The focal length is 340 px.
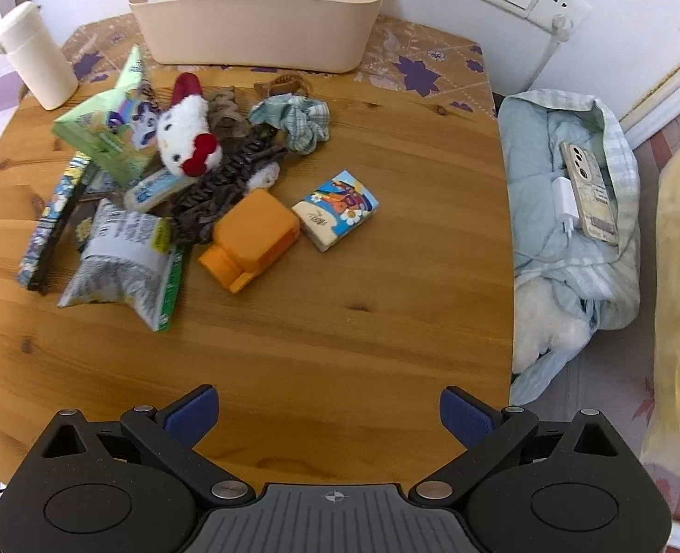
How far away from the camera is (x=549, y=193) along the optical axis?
0.41m

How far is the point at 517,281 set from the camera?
0.40m

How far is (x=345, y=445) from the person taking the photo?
0.856 ft

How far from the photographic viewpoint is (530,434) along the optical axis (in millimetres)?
70

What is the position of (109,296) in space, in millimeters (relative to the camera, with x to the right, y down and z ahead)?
(-193, 13, 239)

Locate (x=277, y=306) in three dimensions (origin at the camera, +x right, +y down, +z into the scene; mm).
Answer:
(-53, 25, 285)

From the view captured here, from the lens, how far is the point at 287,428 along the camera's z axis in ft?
0.85

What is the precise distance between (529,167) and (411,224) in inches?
10.07

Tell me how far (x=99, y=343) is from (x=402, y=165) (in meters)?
0.34

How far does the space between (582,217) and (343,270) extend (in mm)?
342

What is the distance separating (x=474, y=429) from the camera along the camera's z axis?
0.09 m

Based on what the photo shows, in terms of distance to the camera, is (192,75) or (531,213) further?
(531,213)

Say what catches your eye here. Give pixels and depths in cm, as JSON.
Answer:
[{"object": "phone", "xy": [589, 191], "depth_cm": 38.2}, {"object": "beige bin", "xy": [257, 22], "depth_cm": 27.1}, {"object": "orange block", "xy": [250, 238], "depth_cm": 26.2}, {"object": "colourful tissue pack", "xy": [336, 209], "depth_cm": 29.3}]

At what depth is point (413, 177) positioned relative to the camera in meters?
0.34

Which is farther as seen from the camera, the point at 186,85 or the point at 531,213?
the point at 531,213

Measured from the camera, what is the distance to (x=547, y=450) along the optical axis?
0.07 m

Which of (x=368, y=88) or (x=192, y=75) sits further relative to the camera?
(x=368, y=88)

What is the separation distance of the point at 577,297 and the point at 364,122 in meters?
0.36
